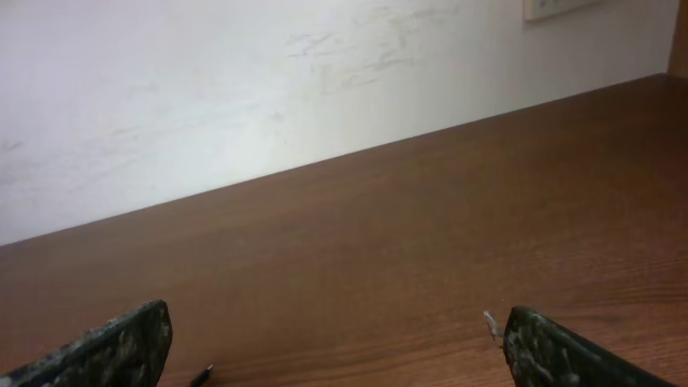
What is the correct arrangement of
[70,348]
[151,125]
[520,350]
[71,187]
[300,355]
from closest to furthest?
1. [70,348]
2. [520,350]
3. [300,355]
4. [151,125]
5. [71,187]

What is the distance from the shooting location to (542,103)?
1.945ft

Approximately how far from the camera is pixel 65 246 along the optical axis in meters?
0.598

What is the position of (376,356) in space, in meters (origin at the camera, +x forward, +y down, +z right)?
(0.271, 0.127, 0.028)

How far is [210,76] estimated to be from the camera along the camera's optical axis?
1.815 ft

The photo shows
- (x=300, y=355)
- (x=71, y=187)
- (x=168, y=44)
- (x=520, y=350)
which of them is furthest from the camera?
(x=71, y=187)

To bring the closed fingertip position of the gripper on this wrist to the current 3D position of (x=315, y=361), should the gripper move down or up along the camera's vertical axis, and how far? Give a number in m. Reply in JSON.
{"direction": "down", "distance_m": 0.102}

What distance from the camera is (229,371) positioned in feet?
0.965

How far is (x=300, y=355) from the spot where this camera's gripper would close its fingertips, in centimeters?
22.2

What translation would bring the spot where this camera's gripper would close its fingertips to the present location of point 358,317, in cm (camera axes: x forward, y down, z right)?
(21.2, 7.5, 1.6)

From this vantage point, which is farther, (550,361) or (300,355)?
(300,355)

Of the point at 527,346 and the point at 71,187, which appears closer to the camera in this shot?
the point at 527,346

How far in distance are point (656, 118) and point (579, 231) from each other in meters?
0.270

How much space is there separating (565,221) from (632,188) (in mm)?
88

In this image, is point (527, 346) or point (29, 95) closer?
point (527, 346)

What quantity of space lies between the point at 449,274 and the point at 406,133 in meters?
0.344

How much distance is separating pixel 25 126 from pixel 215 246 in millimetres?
413

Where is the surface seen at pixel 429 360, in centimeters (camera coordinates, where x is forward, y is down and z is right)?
(25.7, 12.4, 6.5)

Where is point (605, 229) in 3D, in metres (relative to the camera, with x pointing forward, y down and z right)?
(0.320, 0.034, 0.245)

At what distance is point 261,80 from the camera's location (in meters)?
0.560

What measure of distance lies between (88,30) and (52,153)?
8.98 inches

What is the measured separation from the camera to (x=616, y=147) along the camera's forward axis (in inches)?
16.78

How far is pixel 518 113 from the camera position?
0.584m

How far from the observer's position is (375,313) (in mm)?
307

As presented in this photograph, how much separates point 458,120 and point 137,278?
1.807 feet

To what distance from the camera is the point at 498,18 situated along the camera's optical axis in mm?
534

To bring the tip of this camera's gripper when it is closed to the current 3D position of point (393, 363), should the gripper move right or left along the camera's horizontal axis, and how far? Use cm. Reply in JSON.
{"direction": "right", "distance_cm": 4.0}
